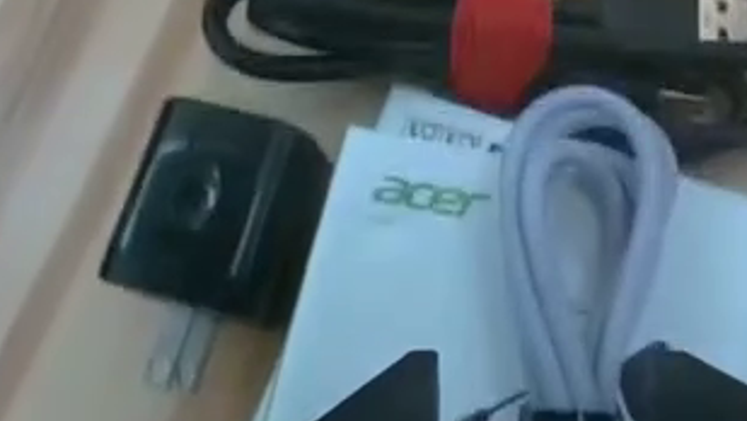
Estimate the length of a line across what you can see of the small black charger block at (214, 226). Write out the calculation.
Actual size ~ 3.8 cm
Edge pixels: (191, 307), (248, 114)
Size in pixels = sqrt((248 - 191)**2 + (307 - 114)**2) = 201 px
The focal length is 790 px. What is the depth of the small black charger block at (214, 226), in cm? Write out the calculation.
Depth = focal length * actual size / size in pixels = 790 * 3.8 / 201 = 14.9 cm
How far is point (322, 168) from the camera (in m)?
0.158
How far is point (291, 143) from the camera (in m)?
0.150
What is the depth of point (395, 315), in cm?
13.6
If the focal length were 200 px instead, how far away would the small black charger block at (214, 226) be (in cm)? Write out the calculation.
Depth = focal length * actual size / size in pixels = 200 * 3.8 / 201 = 3.8 cm
